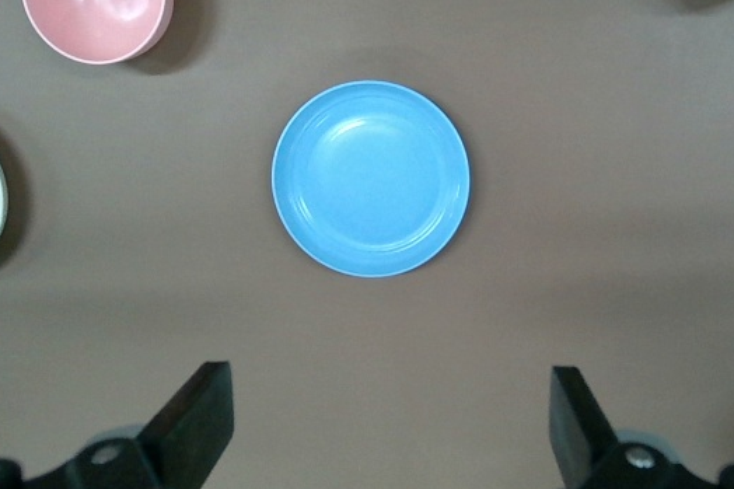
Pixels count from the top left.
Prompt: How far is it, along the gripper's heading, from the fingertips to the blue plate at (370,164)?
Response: 15.8 inches

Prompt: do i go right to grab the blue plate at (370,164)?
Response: No

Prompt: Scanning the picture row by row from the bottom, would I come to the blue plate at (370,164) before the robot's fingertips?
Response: No

